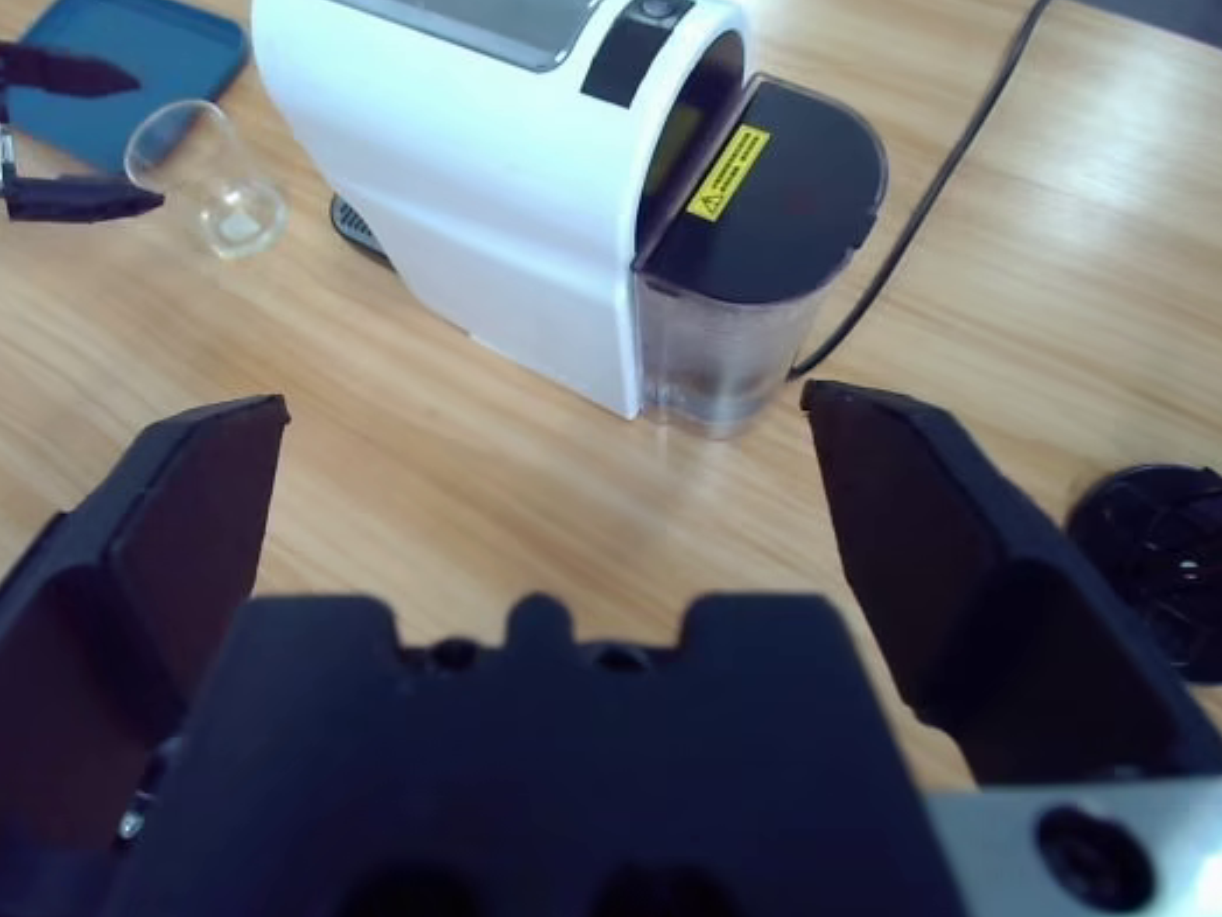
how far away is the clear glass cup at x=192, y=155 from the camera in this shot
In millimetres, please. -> 558 mm
